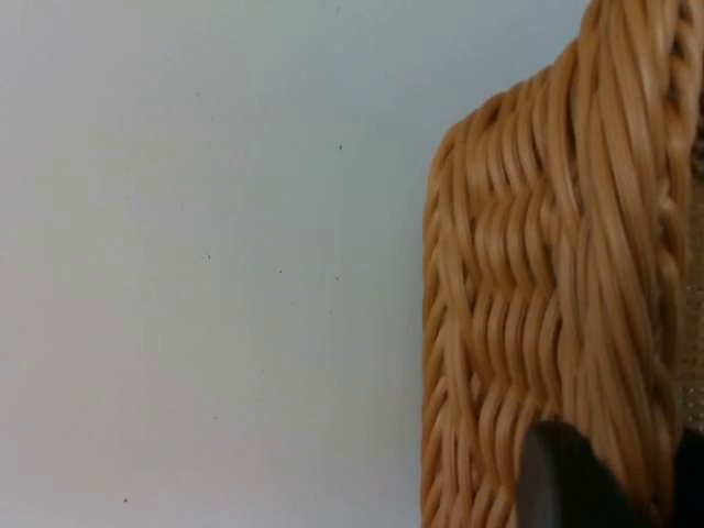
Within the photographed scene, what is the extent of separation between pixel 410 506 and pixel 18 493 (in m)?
0.163

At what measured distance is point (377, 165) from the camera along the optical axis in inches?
12.36

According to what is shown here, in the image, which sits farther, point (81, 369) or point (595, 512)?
point (81, 369)

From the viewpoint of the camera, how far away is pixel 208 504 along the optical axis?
25.4cm

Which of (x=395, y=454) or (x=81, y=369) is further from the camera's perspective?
(x=395, y=454)

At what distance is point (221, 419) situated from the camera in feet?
0.856

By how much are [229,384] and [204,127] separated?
0.102 metres

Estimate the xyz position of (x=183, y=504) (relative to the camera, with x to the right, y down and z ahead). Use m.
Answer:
(-0.063, 0.084, 0.249)

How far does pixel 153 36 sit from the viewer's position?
258 millimetres

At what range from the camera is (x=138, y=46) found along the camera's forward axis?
0.254 metres

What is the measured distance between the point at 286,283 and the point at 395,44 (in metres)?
0.133

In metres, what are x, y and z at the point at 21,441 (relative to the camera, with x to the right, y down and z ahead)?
(-0.108, 0.053, 0.220)

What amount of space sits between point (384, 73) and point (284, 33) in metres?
0.054

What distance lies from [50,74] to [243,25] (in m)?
0.083

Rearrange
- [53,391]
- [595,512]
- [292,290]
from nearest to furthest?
[595,512], [53,391], [292,290]

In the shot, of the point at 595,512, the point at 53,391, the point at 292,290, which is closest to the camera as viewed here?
the point at 595,512

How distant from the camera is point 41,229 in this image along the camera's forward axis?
0.748ft

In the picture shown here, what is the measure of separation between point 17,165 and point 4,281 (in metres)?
0.038

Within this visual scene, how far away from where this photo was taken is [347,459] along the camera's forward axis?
0.292 m

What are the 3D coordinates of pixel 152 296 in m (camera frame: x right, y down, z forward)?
(-0.075, 0.007, 0.249)

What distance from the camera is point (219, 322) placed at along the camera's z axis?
0.264m

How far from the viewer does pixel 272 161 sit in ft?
0.929

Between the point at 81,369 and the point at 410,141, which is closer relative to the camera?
the point at 81,369
